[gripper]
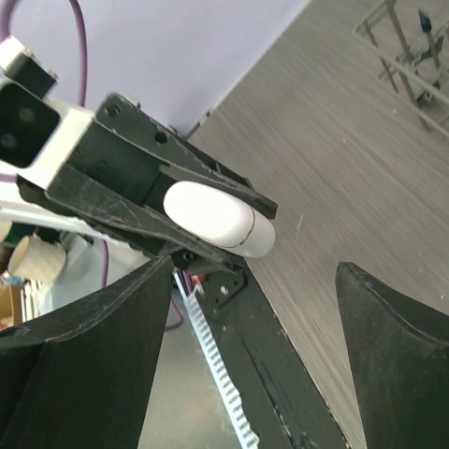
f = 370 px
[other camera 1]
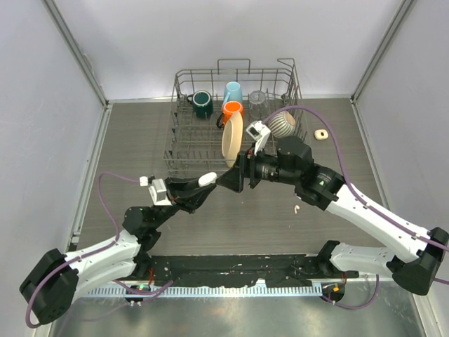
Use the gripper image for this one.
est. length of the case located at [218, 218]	6cm
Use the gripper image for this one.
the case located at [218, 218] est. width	2cm
